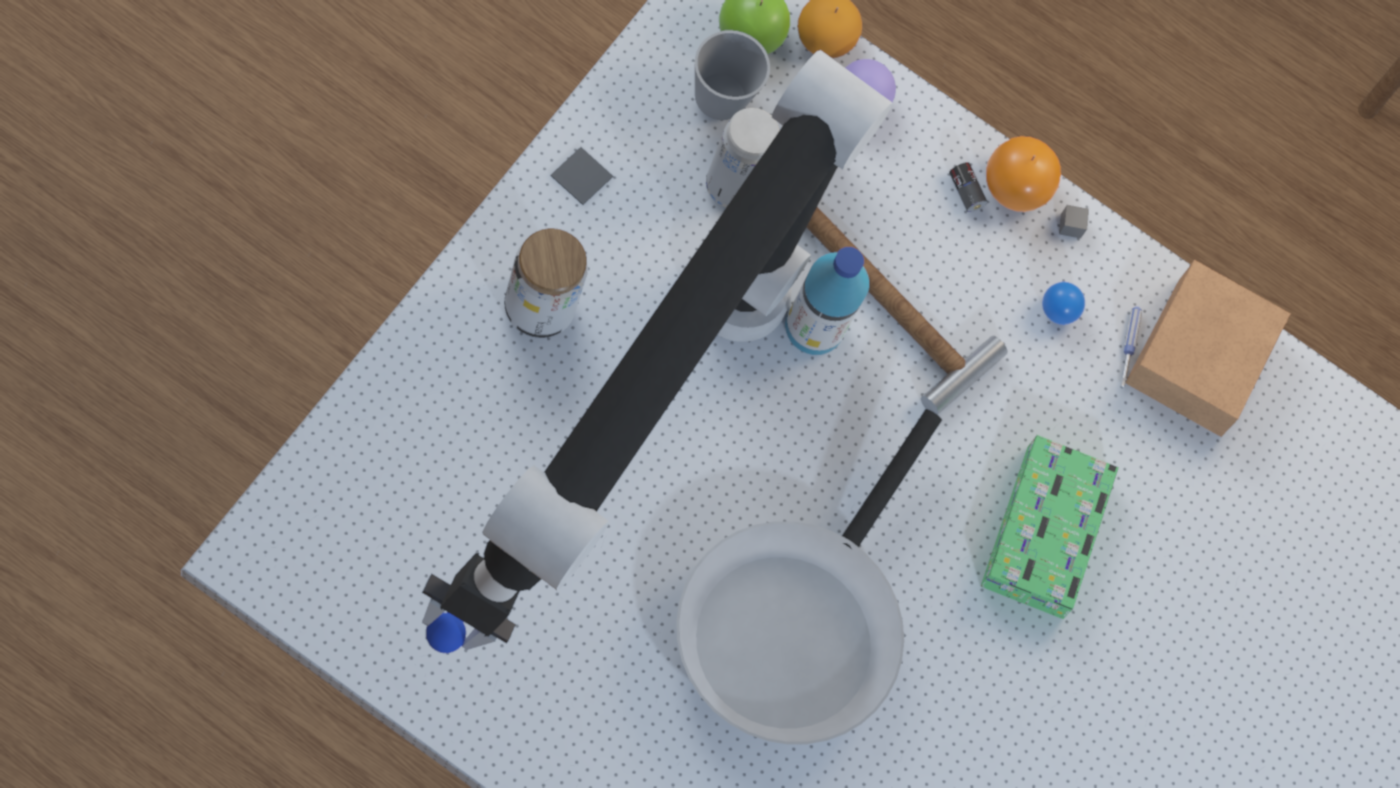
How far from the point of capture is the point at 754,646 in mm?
3161

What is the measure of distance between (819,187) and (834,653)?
508 millimetres

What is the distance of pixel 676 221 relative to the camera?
130.74 inches

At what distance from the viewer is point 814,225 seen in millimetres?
3321

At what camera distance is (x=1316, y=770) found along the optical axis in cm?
321.6

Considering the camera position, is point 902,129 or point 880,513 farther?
point 902,129

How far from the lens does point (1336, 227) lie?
4363 millimetres

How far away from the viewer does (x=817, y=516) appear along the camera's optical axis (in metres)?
3.227

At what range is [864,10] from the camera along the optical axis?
436.3 cm

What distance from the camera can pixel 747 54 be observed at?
334.6 cm

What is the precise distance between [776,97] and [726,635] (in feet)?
2.074

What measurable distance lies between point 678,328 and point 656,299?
47.7cm

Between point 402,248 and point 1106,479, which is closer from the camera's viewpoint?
point 1106,479

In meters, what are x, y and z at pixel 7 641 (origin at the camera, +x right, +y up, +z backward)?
(-0.881, -0.315, -3.848)

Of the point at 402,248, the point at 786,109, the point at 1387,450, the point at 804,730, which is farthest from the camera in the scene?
the point at 402,248

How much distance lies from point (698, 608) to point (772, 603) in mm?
81

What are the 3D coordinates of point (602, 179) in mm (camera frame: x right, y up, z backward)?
(-107, 235, -3320)
